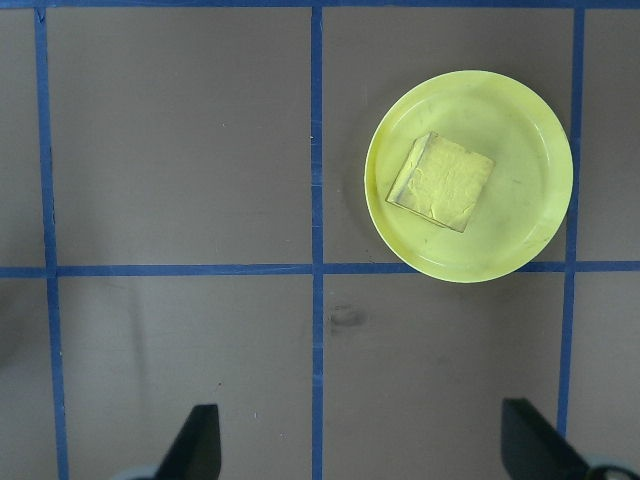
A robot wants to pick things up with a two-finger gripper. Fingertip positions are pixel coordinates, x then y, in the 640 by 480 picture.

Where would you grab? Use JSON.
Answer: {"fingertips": [[429, 130], [440, 234]]}

